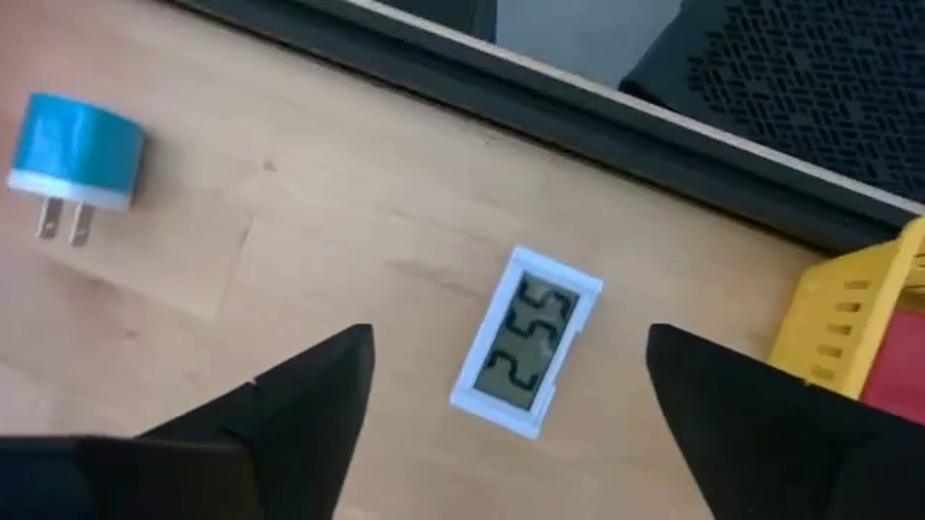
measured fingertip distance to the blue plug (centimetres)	15.6
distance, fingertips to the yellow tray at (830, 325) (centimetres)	10.7
